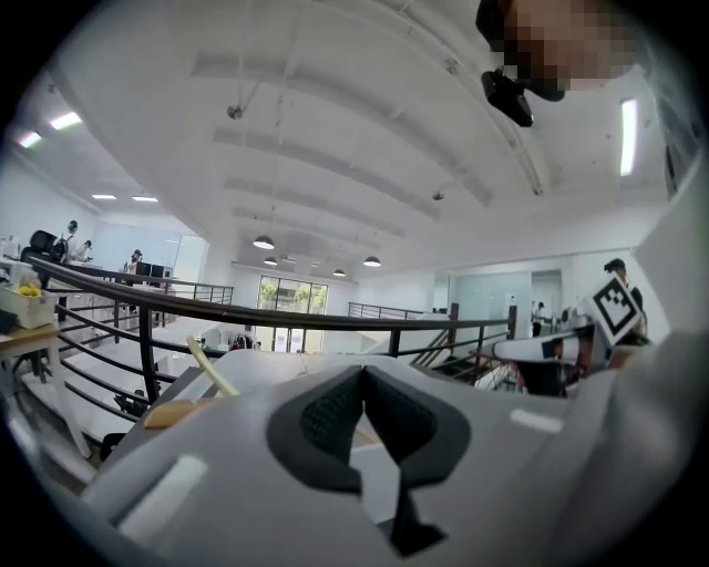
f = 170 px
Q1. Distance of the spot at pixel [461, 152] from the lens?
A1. The depth is 2.27 metres.

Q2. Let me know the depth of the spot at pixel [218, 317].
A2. That's 0.59 metres.

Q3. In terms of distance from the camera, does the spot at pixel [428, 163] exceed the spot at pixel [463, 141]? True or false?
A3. true

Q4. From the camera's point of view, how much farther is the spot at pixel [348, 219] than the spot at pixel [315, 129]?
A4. by 2.81 metres

